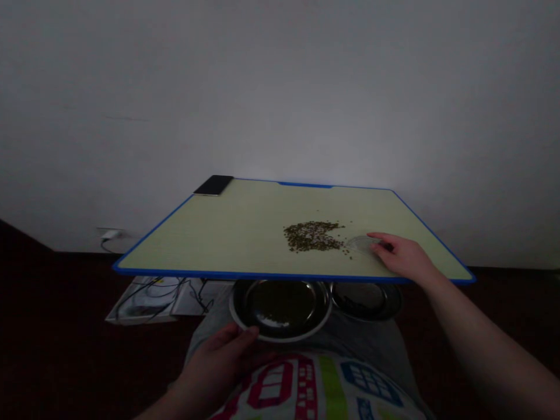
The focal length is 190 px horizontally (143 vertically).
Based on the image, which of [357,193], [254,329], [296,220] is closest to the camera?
[254,329]

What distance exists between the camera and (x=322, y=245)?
0.375 metres

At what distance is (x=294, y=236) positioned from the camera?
398 mm

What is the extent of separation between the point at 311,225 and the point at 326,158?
0.362m

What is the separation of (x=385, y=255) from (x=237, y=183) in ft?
1.632

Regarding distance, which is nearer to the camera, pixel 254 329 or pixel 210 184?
pixel 254 329

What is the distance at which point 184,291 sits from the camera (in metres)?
0.867

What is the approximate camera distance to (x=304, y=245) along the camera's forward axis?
1.230 feet

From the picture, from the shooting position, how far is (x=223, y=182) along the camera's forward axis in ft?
2.036

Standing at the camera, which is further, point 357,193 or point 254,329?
point 357,193

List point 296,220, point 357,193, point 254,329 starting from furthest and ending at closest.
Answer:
point 357,193 > point 296,220 > point 254,329

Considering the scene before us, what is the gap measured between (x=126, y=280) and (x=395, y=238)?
4.177 ft

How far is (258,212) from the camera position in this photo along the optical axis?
48.3 centimetres

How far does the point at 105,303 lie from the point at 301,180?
122.7 cm

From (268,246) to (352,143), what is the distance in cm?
52.9

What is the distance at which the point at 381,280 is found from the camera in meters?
0.310

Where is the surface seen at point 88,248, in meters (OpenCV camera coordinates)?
(-0.814, 0.225, 0.926)

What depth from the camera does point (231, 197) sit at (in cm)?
54.3

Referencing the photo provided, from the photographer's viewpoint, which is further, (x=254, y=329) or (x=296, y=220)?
(x=296, y=220)

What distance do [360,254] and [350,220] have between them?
135 millimetres

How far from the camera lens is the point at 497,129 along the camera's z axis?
0.513m

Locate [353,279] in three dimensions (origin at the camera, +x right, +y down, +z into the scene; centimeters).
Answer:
(13.1, 16.3, 31.3)

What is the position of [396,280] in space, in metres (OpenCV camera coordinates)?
(0.207, 0.166, 0.302)
